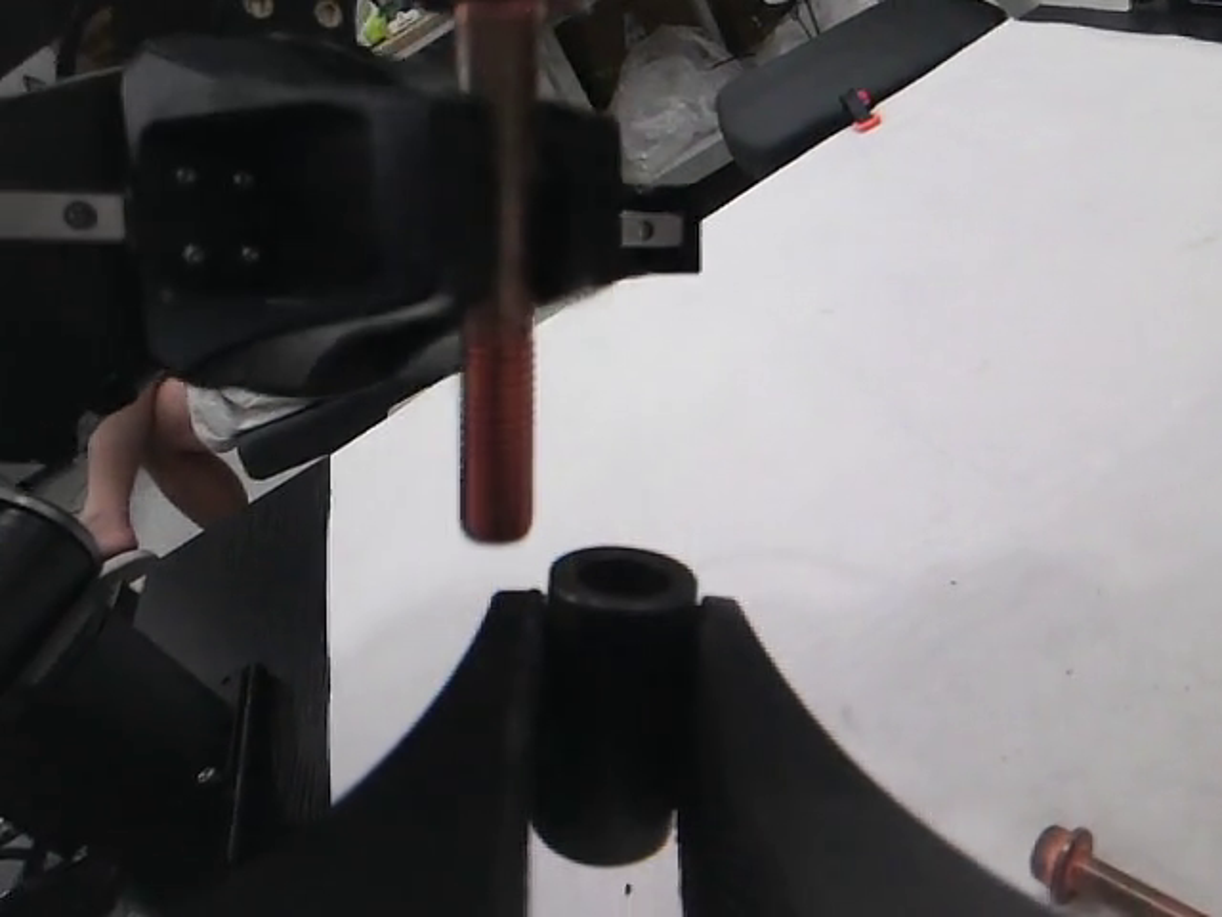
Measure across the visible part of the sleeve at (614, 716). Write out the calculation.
Real size ≈ 3.6 cm
Endpoints: (609, 867), (621, 548)
Size in the image = sqrt((621 - 609)^2 + (867 - 548)^2) = 319 px
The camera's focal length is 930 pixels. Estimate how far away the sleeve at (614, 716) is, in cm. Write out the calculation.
Distance from the camera = focal length * real size / size in the image = 930 * 3.6 / 319 = 10.5 cm
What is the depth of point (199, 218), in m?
0.126
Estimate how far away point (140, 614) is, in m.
0.641
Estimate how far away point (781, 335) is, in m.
0.498
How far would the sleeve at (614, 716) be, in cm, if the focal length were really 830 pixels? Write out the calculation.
Distance from the camera = focal length * real size / size in the image = 830 * 3.6 / 319 = 9.4 cm
